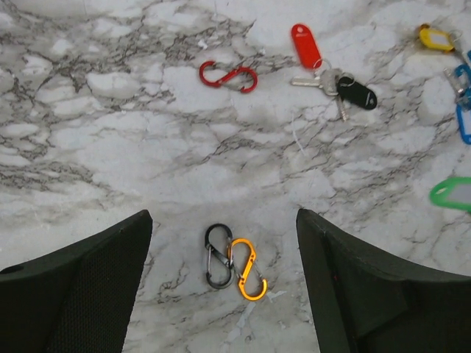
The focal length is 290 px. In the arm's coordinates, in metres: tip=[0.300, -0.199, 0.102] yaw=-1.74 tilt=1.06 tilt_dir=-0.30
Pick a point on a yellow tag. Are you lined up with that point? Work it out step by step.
Yellow tag: at (434, 38)
Going straight down, the gripper lands at: (203, 221)
Error right in the image ≈ 0.238 m
Error up in the image ≈ 0.191 m
Image right, in the arm's axes = (cos(yaw), sin(yaw)) = (cos(-1.74), sin(-1.74)) = (-0.168, -0.986)
Image up, in the arm's axes = (-sin(yaw), cos(yaw)) = (0.986, -0.168)
Move = error right * image right + error up * image up = 0.238 * (-0.168, -0.986) + 0.191 * (0.986, -0.168) = (0.148, -0.267) m
Target = tip + move = (0.300, -0.199) + (0.148, -0.267) = (0.448, -0.466) m
Length of the move = sqrt(0.148^2 + (-0.267)^2) = 0.305 m
Lined up (within 0.02 m)? 0.305 >= 0.02, so no
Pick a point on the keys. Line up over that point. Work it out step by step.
Keys: at (324, 81)
Going straight down, the gripper lands at: (203, 221)
Error right in the image ≈ 0.111 m
Error up in the image ≈ 0.130 m
Image right, in the arm's axes = (cos(yaw), sin(yaw)) = (cos(-1.74), sin(-1.74)) = (-0.168, -0.986)
Image up, in the arm's axes = (-sin(yaw), cos(yaw)) = (0.986, -0.168)
Move = error right * image right + error up * image up = 0.111 * (-0.168, -0.986) + 0.130 * (0.986, -0.168) = (0.110, -0.131) m
Target = tip + move = (0.300, -0.199) + (0.110, -0.131) = (0.410, -0.330) m
Length of the move = sqrt(0.110^2 + (-0.131)^2) = 0.171 m
Already lined up (within 0.02 m)? 0.171 >= 0.02, so no
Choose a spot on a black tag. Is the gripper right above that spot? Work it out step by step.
Black tag: at (358, 93)
Going straight down, the gripper lands at: (203, 221)
Error right in the image ≈ 0.147 m
Error up in the image ≈ 0.124 m
Image right, in the arm's axes = (cos(yaw), sin(yaw)) = (cos(-1.74), sin(-1.74)) = (-0.168, -0.986)
Image up, in the arm's axes = (-sin(yaw), cos(yaw)) = (0.986, -0.168)
Move = error right * image right + error up * image up = 0.147 * (-0.168, -0.986) + 0.124 * (0.986, -0.168) = (0.098, -0.166) m
Target = tip + move = (0.300, -0.199) + (0.098, -0.166) = (0.398, -0.365) m
Length of the move = sqrt(0.098^2 + (-0.166)^2) = 0.193 m
Lined up (within 0.02 m)? 0.193 >= 0.02, so no
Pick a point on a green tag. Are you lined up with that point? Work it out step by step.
Green tag: at (450, 193)
Going straight down, the gripper lands at: (203, 221)
Error right in the image ≈ 0.255 m
Error up in the image ≈ 0.028 m
Image right, in the arm's axes = (cos(yaw), sin(yaw)) = (cos(-1.74), sin(-1.74)) = (-0.168, -0.986)
Image up, in the arm's axes = (-sin(yaw), cos(yaw)) = (0.986, -0.168)
Move = error right * image right + error up * image up = 0.255 * (-0.168, -0.986) + 0.028 * (0.986, -0.168) = (-0.015, -0.256) m
Target = tip + move = (0.300, -0.199) + (-0.015, -0.256) = (0.285, -0.455) m
Length of the move = sqrt((-0.015)^2 + (-0.256)^2) = 0.256 m
Lined up (within 0.02 m)? 0.256 >= 0.02, so no
